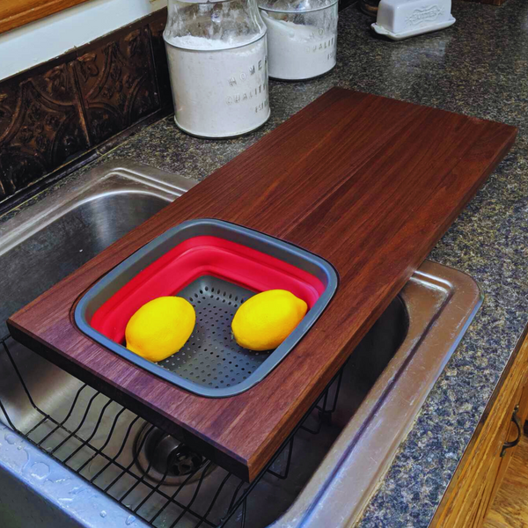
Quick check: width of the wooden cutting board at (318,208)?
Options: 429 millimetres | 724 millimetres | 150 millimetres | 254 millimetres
254 millimetres
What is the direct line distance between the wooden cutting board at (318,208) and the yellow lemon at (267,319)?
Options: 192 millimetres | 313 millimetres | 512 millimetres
192 millimetres
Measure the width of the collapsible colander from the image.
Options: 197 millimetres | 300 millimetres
197 millimetres
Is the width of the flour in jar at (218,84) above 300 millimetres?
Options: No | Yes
No
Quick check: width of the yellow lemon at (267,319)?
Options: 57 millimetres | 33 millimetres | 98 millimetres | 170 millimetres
57 millimetres
